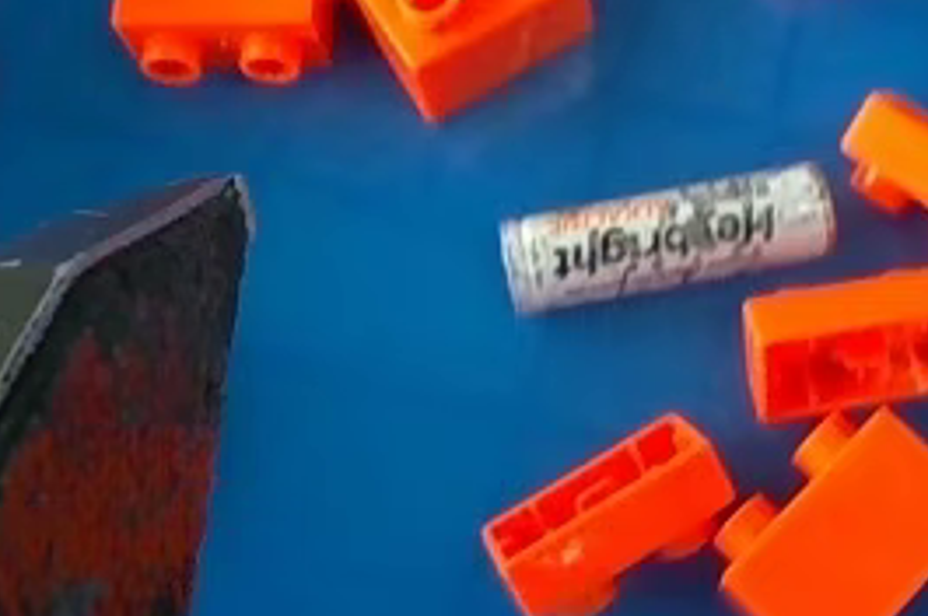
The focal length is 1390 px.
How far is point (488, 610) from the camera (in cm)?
17.3
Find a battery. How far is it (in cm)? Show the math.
Position in the image: (695, 232)
Endpoints: (506, 271), (832, 206)
Apparent span = √((832 - 506)² + (271 - 206)²) = 332 px
Physical span ≈ 4.5 cm
Depth = focal length × physical span / apparent span = 1390 × 4.5 / 332 = 18.8 cm
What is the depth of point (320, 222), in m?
0.20
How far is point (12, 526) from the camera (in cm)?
6.3
